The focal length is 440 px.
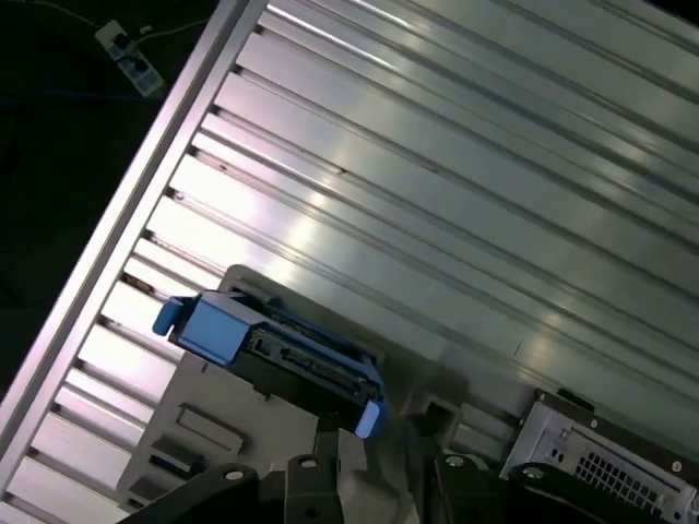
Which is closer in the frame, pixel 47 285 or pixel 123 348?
pixel 123 348

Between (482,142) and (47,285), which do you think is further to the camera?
(47,285)

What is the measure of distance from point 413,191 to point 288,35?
17.3 centimetres

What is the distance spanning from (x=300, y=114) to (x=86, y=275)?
22.4 centimetres

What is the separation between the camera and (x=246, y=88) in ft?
1.210

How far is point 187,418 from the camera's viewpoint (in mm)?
335

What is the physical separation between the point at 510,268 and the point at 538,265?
0.024 m

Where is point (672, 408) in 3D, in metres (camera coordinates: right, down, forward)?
(0.272, 0.119, 0.358)

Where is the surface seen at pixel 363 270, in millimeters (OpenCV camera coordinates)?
(14, 3, 361)

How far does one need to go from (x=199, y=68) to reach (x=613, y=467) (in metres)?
0.421

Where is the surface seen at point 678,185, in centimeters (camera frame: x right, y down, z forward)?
(28.5, -7.0, 36.8)

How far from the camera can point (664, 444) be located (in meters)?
0.356

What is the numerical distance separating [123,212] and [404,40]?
281 mm

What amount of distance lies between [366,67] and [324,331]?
0.228 m

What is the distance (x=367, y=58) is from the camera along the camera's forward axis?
0.373 meters

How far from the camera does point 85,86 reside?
1189 millimetres

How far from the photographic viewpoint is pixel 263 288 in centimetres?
35.4

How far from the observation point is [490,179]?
14.45 inches

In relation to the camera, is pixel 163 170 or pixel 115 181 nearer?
pixel 163 170

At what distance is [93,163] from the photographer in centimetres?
119.5

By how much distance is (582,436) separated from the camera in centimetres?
29.6
